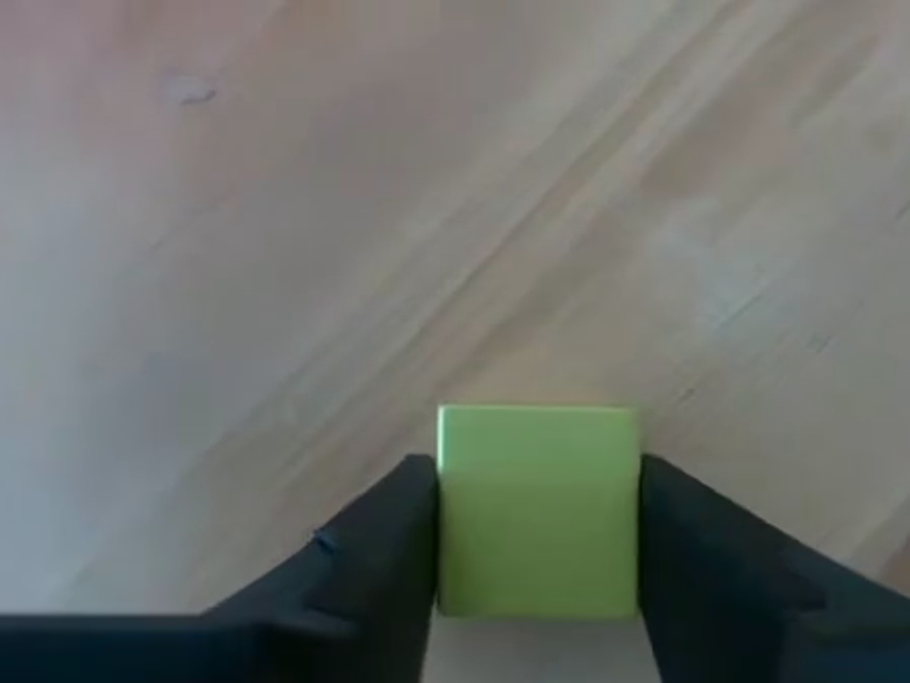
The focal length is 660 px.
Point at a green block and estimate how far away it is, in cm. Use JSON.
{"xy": [538, 461], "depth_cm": 9.6}
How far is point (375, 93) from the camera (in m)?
0.109
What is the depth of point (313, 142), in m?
0.110
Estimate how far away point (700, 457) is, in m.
0.109
